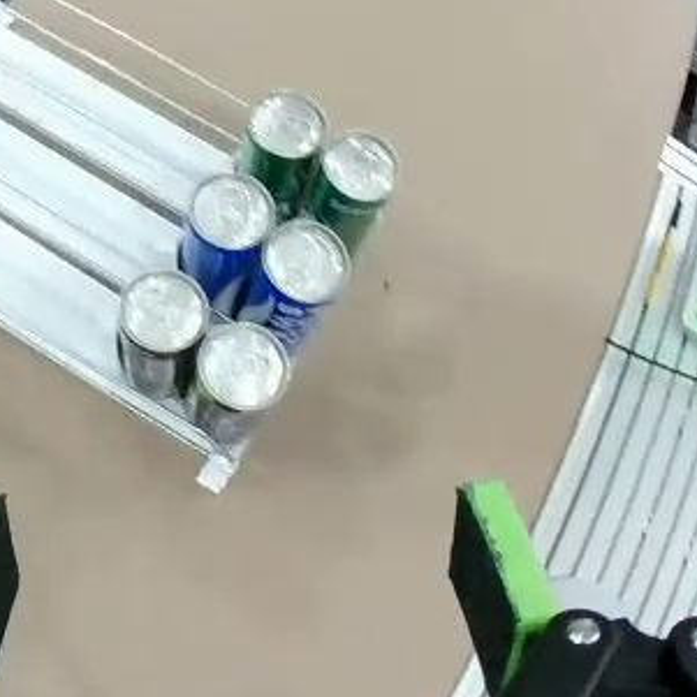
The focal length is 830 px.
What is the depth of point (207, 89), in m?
0.70
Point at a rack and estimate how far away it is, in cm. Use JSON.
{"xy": [28, 184], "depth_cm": 63.6}
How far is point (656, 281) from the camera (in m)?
0.85
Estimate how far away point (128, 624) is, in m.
0.52
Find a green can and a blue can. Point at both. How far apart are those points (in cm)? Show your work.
Green can: at (353, 184), depth ≈ 51.4 cm
Blue can: at (228, 223), depth ≈ 49.3 cm
Difference in the image plane ≈ 8.1 cm
Depth difference = 51.4 − 49.3 = 2.1 cm
Total distance = √(difference in the image plane² + depth difference²) = √(8.1² + 2.1²) = 8.4 cm
